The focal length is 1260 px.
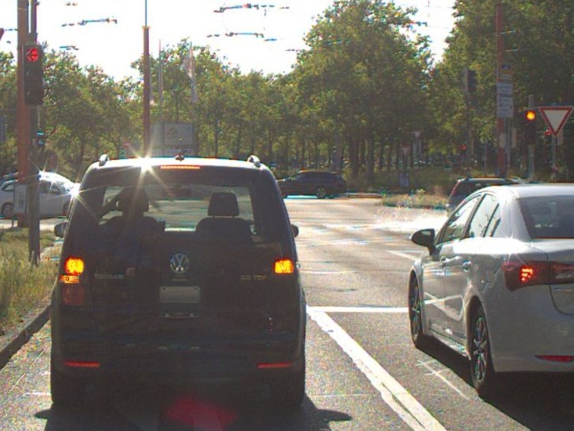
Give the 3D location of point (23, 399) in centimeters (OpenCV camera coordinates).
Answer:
(-182, 121, 865)

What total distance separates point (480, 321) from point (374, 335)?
118 inches

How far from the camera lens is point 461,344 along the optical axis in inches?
400

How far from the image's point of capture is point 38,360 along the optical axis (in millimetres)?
10470

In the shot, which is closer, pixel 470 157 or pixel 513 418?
pixel 513 418

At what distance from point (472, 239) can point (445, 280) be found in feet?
2.76

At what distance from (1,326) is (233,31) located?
85.8 ft

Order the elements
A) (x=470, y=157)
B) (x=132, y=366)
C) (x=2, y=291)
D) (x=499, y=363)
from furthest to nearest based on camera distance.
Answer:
(x=470, y=157) → (x=2, y=291) → (x=499, y=363) → (x=132, y=366)

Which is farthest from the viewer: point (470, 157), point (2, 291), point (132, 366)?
point (470, 157)

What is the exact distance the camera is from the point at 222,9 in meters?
30.3

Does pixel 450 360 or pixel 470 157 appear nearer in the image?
pixel 450 360

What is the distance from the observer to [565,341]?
8303 mm

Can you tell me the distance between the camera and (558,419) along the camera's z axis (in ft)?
27.3

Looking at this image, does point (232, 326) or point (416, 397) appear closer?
point (232, 326)

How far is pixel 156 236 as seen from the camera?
31.7 feet

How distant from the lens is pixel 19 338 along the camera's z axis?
10.8m

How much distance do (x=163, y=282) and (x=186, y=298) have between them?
0.18 m

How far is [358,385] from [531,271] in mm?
1795

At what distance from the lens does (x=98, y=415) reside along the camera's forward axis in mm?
8176

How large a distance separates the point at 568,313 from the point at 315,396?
1.71m

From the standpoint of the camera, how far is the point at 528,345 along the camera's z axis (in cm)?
850

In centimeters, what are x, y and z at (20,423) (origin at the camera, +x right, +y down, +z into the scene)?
(-167, 124, 785)

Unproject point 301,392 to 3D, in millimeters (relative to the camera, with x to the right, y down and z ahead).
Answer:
(89, 1112, 8403)
